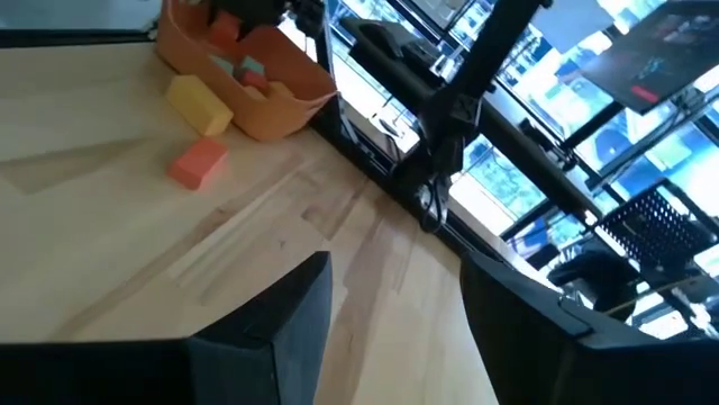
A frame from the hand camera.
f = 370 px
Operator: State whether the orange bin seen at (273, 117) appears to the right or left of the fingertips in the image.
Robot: left
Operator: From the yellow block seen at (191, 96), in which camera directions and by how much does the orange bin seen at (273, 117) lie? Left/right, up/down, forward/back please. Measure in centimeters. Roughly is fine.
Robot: 7 right, 1 down and 5 forward
